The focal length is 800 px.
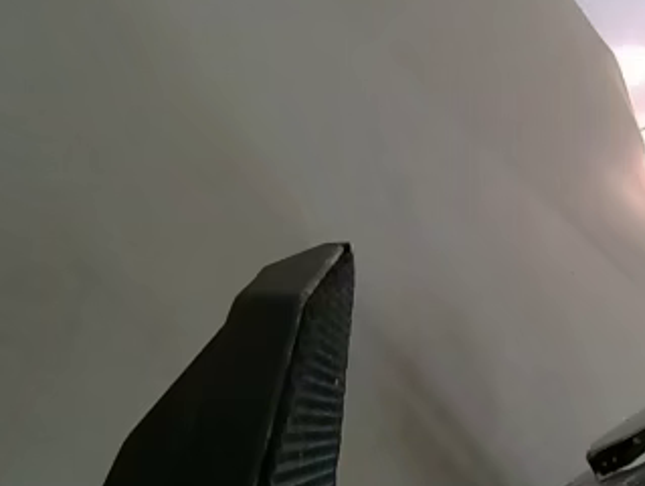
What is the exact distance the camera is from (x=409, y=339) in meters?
0.28

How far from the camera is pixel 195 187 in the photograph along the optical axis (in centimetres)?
21.3

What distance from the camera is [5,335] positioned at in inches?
6.09

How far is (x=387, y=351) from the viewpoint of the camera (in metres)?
0.26

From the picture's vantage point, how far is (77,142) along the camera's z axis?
187 millimetres

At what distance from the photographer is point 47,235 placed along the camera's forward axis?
0.562 feet

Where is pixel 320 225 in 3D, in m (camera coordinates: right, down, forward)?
(0.000, -0.006, 0.254)

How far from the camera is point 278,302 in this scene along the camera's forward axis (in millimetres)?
81

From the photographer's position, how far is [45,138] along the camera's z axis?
0.590 ft

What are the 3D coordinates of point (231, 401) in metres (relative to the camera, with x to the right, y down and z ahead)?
(-0.008, 0.013, 0.070)

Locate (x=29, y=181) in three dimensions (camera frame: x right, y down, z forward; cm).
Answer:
(-6.0, -1.3, 17.2)

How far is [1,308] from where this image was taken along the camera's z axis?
0.513 ft
